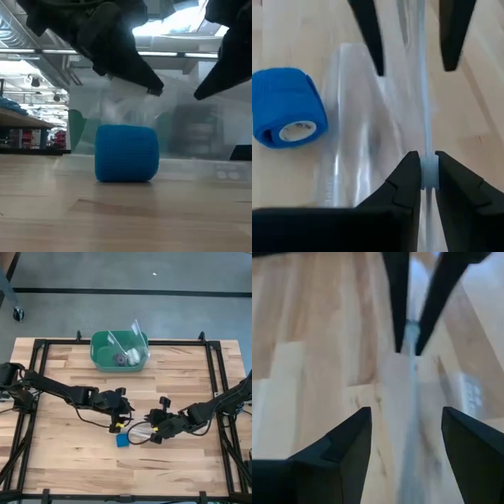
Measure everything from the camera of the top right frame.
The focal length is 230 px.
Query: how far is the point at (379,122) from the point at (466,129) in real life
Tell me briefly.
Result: Somewhere around 91 mm.
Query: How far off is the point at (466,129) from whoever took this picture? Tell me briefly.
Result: Looks like 227 mm.
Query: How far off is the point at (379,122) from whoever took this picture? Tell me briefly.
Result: The point at (379,122) sits about 230 mm away.
